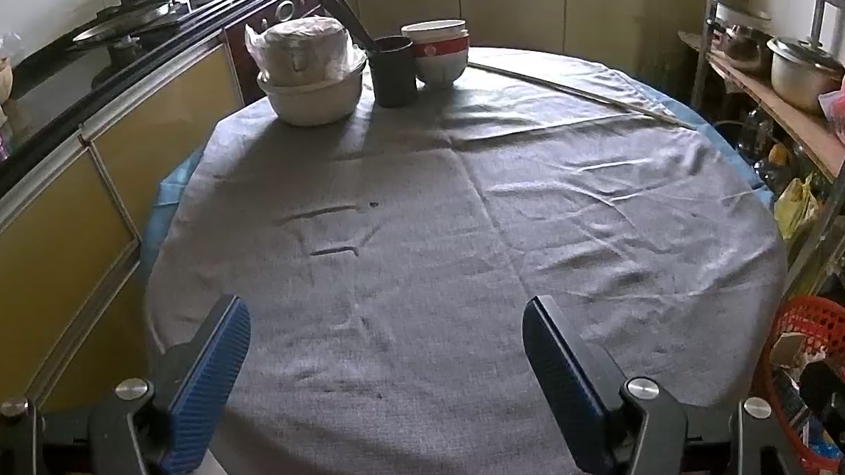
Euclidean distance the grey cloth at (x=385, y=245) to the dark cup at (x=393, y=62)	35.0 centimeters
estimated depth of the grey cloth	46.7 centimeters
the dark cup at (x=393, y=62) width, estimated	7.3 centimeters
